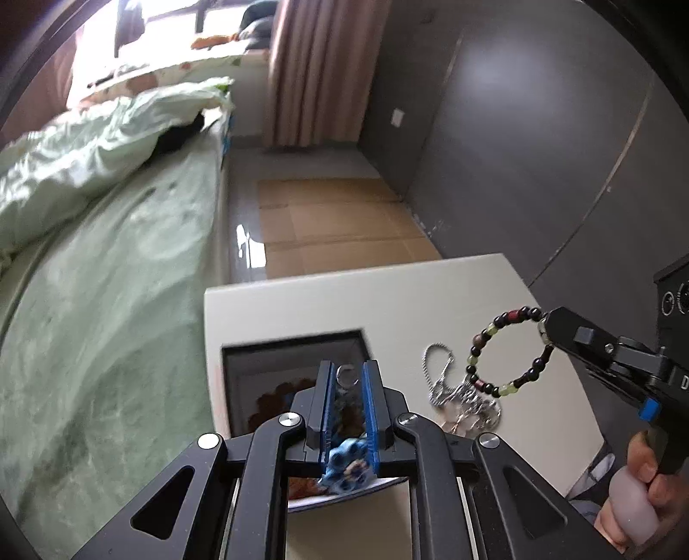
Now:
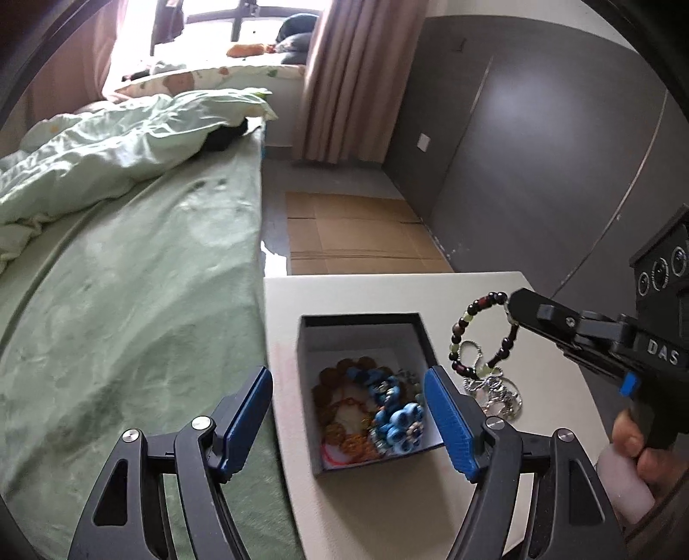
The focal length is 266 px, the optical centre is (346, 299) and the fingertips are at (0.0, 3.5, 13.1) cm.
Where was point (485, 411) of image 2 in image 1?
[455, 426]
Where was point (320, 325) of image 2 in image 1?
[245, 353]
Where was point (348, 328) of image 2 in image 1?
[281, 351]
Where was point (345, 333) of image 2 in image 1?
[281, 354]
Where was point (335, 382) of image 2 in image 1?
[273, 410]
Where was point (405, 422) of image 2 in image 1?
[341, 463]
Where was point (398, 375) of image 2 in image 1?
[341, 401]
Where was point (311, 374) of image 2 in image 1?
[246, 403]
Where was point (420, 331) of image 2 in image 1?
[363, 347]
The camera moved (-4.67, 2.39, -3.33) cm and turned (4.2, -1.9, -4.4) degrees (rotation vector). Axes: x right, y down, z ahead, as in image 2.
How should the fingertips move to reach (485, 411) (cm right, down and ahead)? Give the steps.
Same point in image 1: (455, 426)
Lens distortion: large, but it has little effect on this depth
Without the rotation = (455, 426) rotated by (-4.2, 1.9, 4.4) degrees = (459, 462)
Shift in y = 462 − 411 = 51 px
Pixels from centre = 462 − 299 = 163 px
Depth = (focal length × move down − pixels from centre × move ahead) ÷ shift = (266 × 2.39 − 163 × (-3.33)) ÷ 51 = (635.74 − (-542.79)) ÷ 51 = 1178.53 ÷ 51 = 23.1 cm
Right of the camera ≈ 14.4 cm
Down from the camera ≈ 11.6 cm
From the fingertips = (right, down, depth) − fingertips = (14.4, 11.6, 23.1) − (0.0, 3.5, 13.1) = (14.4, 8.1, 10.0) cm
Is that point where the fingertips would close? no
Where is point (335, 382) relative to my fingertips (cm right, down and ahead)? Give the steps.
Same point in image 1: (273, 410)
Lens distortion: too large to triangulate
Depth by eye ≈ 21.3 cm
Right of the camera ≈ -0.9 cm
Down from the camera ≈ 6.8 cm
From the fingertips = (right, down, depth) − fingertips = (-0.9, 6.8, 21.3) − (0.0, 3.5, 13.1) = (-0.9, 3.3, 8.2) cm
Is that point where the fingertips would close? no
